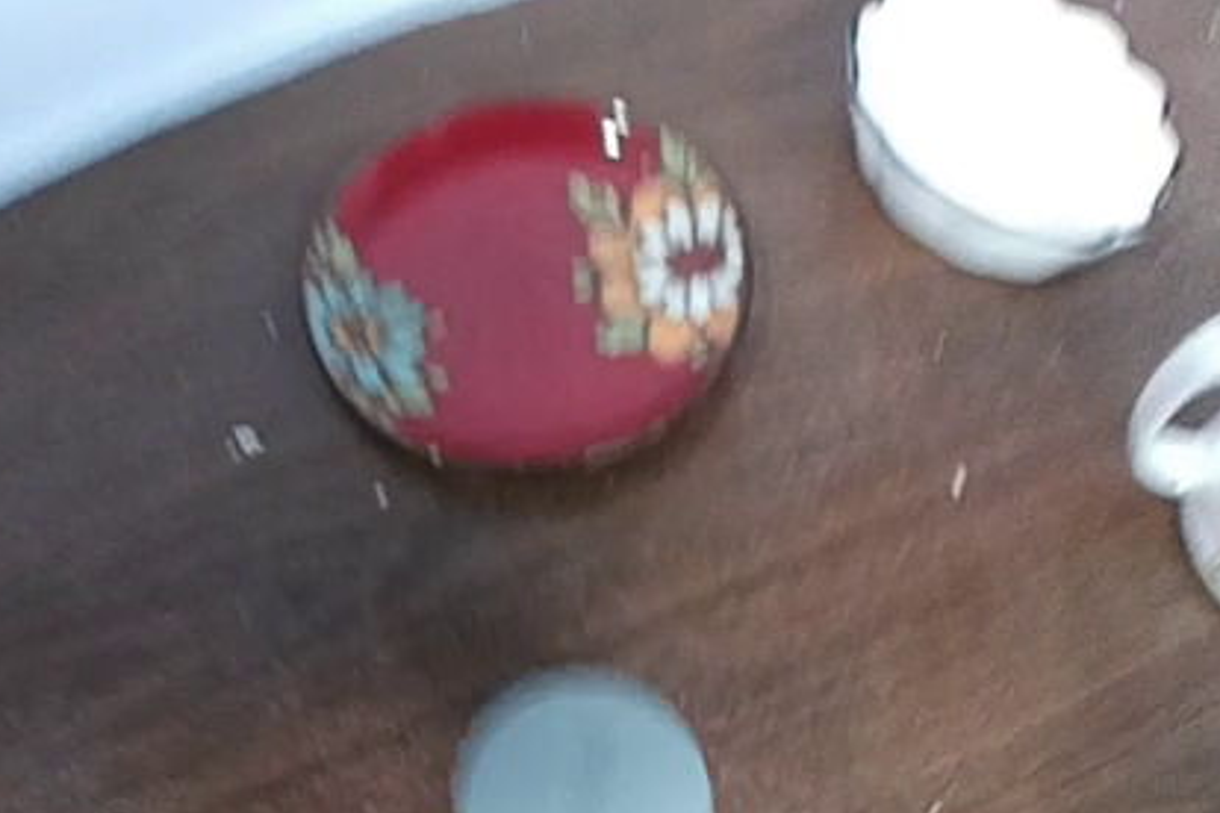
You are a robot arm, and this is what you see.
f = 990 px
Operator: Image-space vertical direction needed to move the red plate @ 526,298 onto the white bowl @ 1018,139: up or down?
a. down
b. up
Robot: b
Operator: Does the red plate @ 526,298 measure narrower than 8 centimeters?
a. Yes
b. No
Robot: b
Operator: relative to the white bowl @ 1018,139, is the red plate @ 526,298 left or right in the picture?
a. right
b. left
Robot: b
